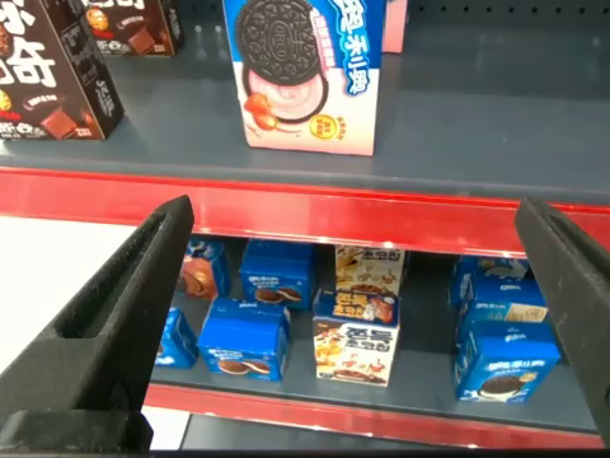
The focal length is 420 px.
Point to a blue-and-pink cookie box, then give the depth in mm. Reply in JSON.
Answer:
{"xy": [305, 70], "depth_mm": 272}

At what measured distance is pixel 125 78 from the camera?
417 millimetres

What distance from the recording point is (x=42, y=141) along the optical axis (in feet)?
1.132

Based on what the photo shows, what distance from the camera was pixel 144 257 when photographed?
0.329ft

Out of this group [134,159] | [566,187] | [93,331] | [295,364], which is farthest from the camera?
[295,364]

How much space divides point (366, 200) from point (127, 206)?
0.185 metres

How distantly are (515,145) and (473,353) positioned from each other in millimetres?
307

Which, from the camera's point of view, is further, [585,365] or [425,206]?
[425,206]

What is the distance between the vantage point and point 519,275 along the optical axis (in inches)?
22.84

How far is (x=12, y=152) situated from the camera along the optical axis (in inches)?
13.16

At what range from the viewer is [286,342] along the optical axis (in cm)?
61.9

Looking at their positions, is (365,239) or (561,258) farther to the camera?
(365,239)

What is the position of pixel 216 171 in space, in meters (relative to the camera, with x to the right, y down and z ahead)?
(-0.063, -0.043, 0.309)

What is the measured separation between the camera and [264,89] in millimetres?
288

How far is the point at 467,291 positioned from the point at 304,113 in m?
0.429

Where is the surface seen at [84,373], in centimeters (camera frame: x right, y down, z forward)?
(-3.7, 2.4, 7.1)

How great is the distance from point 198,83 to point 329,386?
442 mm

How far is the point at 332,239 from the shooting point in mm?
303
